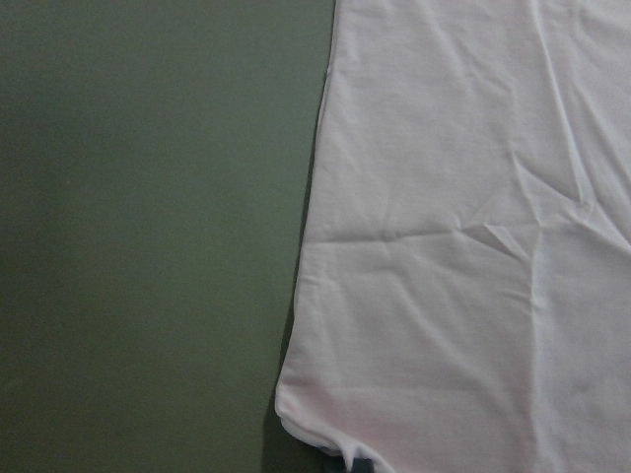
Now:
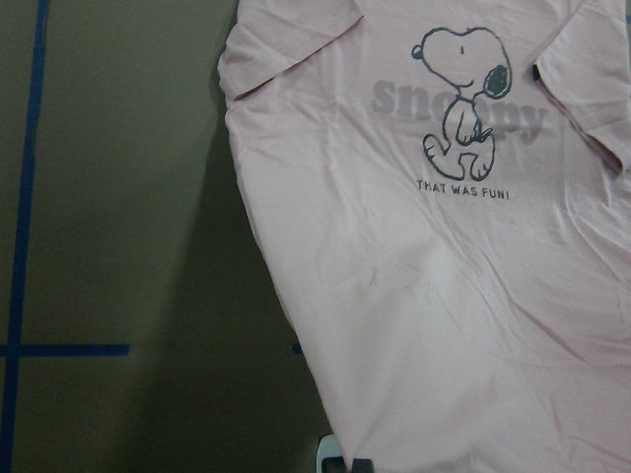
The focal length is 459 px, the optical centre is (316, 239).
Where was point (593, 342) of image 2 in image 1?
out of view
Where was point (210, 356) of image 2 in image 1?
out of view
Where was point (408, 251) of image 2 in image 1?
out of view
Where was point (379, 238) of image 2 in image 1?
out of view
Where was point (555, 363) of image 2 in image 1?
out of view
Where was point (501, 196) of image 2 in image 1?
out of view
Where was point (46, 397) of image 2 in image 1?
out of view
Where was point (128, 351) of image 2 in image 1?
out of view
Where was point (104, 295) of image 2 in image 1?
out of view
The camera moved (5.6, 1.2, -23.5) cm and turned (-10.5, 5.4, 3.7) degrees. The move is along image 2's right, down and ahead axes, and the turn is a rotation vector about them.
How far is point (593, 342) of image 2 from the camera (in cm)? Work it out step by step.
In image 1: out of view, so can't triangulate
Depth ≈ 46.2 cm
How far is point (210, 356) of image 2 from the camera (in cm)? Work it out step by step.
In image 1: out of view, so can't triangulate
Depth ≈ 41.6 cm
